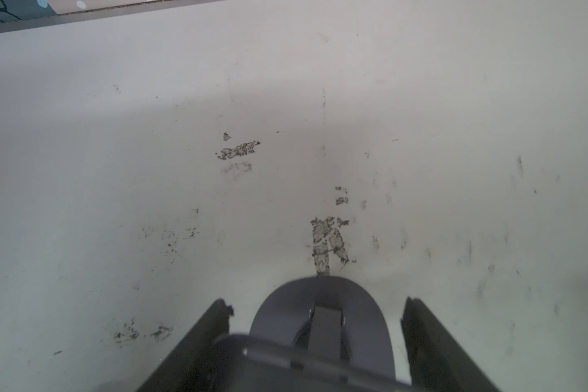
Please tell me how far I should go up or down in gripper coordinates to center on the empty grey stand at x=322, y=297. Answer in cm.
down by 5.6 centimeters
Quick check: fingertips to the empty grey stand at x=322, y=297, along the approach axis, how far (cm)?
5.1 centimeters
